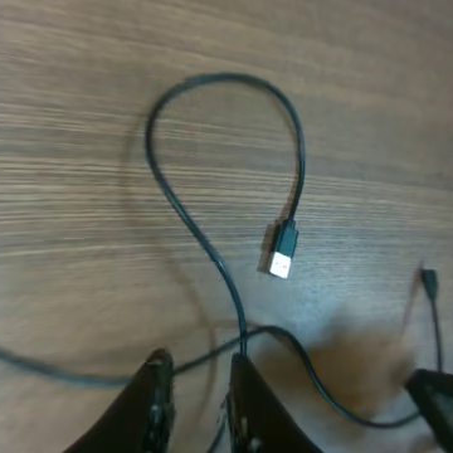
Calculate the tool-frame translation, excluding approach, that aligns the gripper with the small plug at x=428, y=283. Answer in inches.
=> Right: 6.4 inches, then down: 3.7 inches.
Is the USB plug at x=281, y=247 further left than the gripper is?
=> No.
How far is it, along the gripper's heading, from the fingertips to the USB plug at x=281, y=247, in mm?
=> 139 millimeters.
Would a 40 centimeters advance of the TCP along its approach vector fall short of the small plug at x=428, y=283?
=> No.
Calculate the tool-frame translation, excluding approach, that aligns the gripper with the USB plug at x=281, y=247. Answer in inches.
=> Right: 1.7 inches, then down: 1.7 inches.
